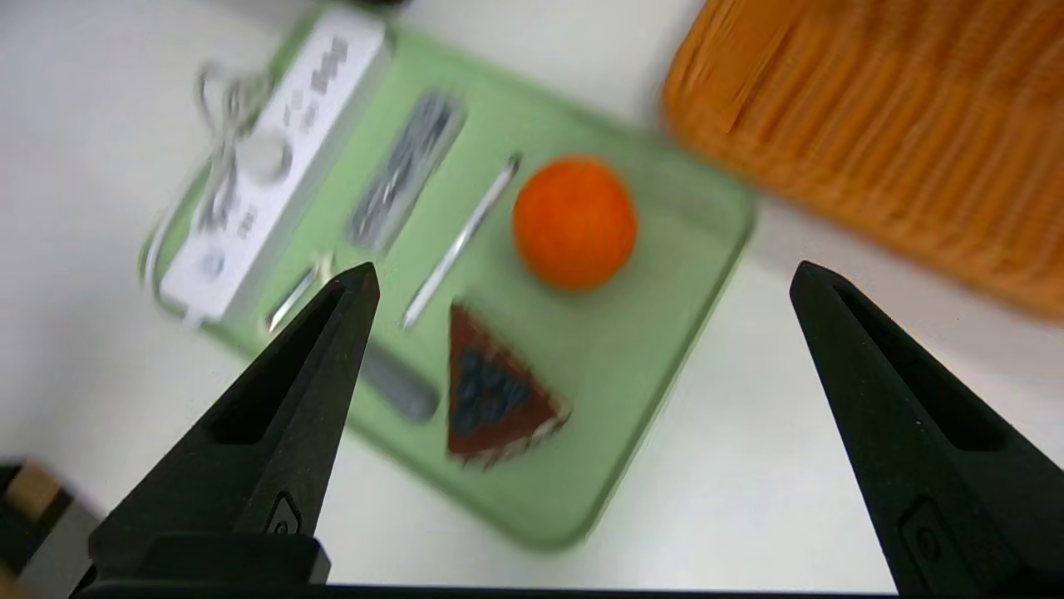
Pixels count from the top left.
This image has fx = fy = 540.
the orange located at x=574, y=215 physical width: 7.2 cm
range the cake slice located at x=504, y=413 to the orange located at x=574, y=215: 11.6 cm
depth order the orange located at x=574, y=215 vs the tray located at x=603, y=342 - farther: the tray
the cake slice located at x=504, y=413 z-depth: 30.1 cm
